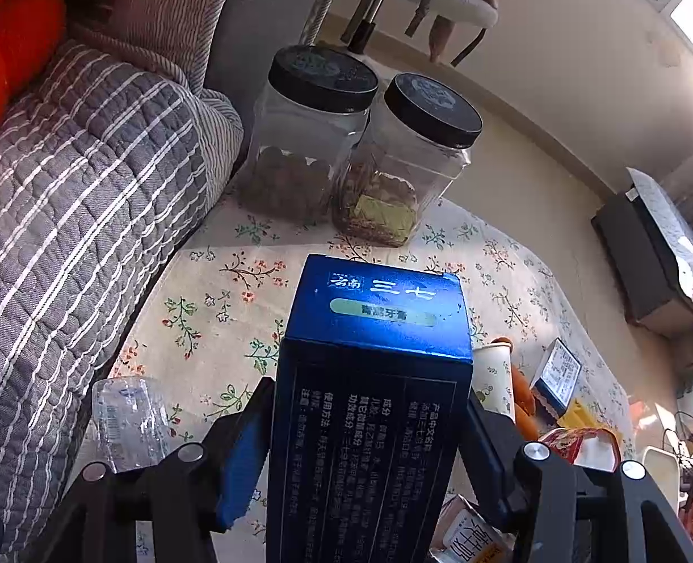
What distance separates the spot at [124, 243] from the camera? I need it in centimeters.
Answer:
19.8 cm.
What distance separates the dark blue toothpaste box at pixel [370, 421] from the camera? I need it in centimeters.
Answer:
9.2 cm.
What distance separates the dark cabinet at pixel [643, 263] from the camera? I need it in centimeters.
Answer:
98.1 cm.
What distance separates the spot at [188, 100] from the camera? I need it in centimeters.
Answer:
22.2 cm.
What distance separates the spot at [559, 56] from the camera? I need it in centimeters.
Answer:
113.9 cm.
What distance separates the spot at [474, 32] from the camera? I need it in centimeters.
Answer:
122.2 cm.
